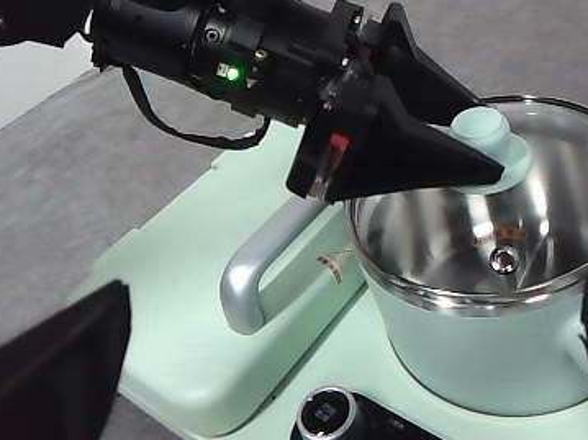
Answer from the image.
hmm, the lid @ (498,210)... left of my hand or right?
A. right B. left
A
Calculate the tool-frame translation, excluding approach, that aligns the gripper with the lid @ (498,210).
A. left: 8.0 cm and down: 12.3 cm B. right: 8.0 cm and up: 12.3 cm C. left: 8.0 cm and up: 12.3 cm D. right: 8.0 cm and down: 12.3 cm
D
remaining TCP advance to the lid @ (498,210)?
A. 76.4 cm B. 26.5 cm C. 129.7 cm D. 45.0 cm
B
